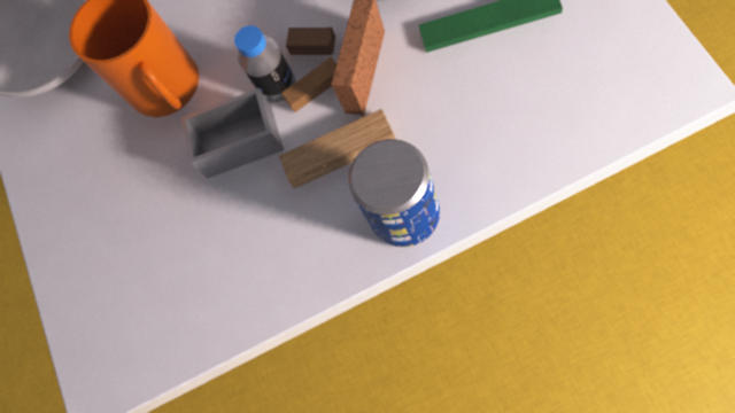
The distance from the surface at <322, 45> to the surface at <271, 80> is 0.077 m.
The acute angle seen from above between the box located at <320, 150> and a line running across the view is 22°.
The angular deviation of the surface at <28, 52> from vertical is 89°.
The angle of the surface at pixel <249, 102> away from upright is 1°.
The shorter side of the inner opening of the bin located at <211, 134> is 0.048 m.
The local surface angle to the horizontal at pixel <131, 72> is 90°.
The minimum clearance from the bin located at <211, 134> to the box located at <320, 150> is 0.015 m.
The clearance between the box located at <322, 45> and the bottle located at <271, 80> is 0.017 m.
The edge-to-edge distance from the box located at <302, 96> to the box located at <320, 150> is 0.052 m.
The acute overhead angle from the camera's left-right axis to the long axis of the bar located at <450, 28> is 12°.
